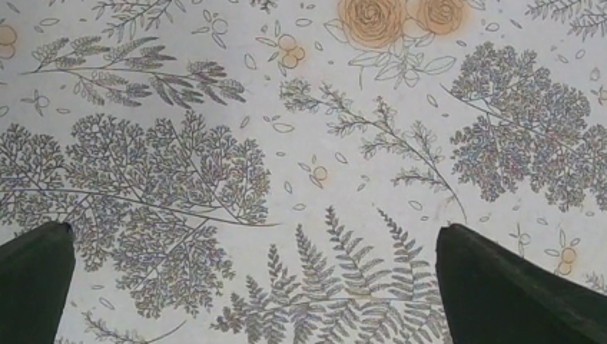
So how far away from us is the spot at pixel 335,30 in this picture in cm? Roughly is fine. Digits only.
34
Give me the range from the camera to the spot at pixel 596,258. (Unit: cm) Roughly is fine. Digits only.
39
Depth to the spot at pixel 603,191, please. (Unit: cm) Roughly is fine. Digits only.
38
what is distance of the spot at pixel 82,46 to the camera
(Unit: cm) Roughly is fine. Digits only.
30
How far is the spot at pixel 601,225 from me, looking through this camera in cm? Roughly is fine. Digits only.
39
How far into the scene is the spot at pixel 381,297, counting from the camera in cm? Roughly is fine. Digits only.
35
distance camera the spot at pixel 96,105
(Unit: cm) Roughly is fine. Digits only.
30
